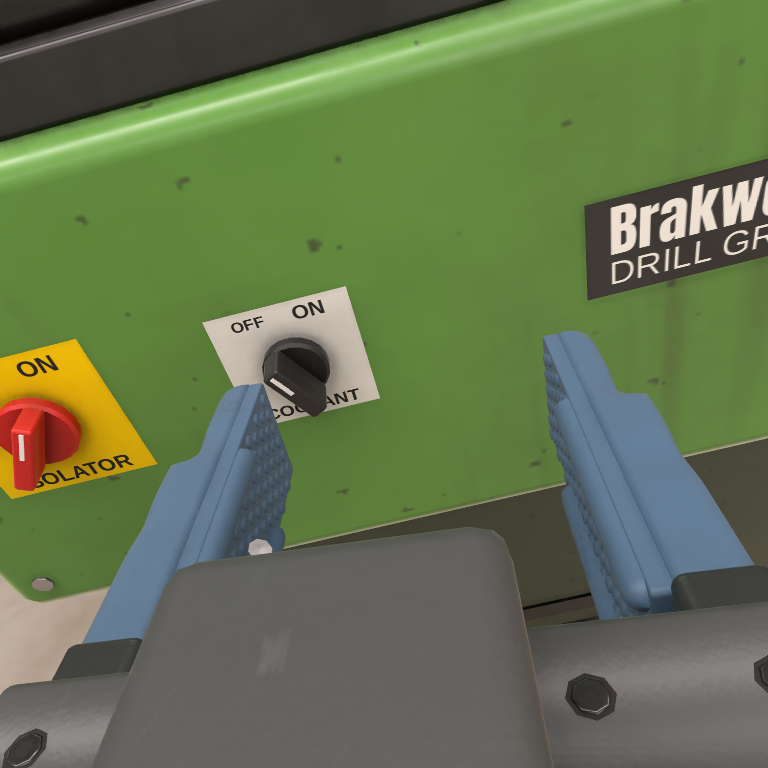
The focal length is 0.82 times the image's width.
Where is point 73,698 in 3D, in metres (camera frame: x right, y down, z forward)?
(-0.036, 0.037, 0.074)

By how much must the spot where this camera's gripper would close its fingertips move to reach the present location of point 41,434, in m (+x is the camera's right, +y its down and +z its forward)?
(-0.178, 0.020, 0.160)

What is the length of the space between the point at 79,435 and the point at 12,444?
0.109 ft

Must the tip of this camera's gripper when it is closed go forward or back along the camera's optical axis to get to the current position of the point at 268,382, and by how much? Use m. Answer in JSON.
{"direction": "forward", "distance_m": 0.139}

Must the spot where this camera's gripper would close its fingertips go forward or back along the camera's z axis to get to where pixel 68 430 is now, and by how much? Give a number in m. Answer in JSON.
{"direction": "forward", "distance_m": 0.169}

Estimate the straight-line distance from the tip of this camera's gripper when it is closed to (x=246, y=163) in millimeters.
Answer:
155

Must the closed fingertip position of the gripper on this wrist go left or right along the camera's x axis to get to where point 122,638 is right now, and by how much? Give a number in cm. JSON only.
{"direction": "left", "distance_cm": 4.5}

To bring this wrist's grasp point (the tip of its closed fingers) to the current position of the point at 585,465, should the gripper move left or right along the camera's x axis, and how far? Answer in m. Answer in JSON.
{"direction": "right", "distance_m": 0.028}

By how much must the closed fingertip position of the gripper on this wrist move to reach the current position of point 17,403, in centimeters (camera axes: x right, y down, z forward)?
(-18.9, 0.4, 15.9)

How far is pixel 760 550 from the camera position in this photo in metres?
0.556

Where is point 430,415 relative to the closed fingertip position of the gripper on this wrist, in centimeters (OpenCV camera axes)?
(2.0, 1.2, 19.8)

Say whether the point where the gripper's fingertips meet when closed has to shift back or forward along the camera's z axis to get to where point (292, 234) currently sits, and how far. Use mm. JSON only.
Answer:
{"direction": "forward", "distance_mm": 125}

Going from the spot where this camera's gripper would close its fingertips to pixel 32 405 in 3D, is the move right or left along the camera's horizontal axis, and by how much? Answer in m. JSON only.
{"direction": "left", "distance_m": 0.181}

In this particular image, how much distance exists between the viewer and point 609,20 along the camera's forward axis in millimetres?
243

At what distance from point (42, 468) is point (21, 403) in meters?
0.038

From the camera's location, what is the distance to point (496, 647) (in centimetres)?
4.5

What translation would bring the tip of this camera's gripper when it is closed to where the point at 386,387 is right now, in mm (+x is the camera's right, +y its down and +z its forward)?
(-5, -4, 183)

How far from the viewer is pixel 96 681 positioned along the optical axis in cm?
7.6

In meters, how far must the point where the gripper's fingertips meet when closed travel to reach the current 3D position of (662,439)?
0.065

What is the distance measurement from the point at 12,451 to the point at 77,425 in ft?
0.107
